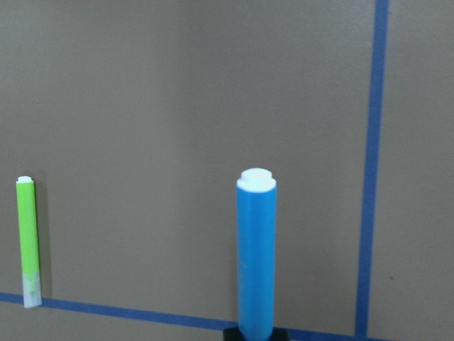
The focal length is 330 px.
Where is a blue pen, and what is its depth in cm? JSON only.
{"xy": [256, 185], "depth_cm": 14.2}
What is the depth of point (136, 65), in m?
0.311
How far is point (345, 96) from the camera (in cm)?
27.1
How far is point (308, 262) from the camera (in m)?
0.280
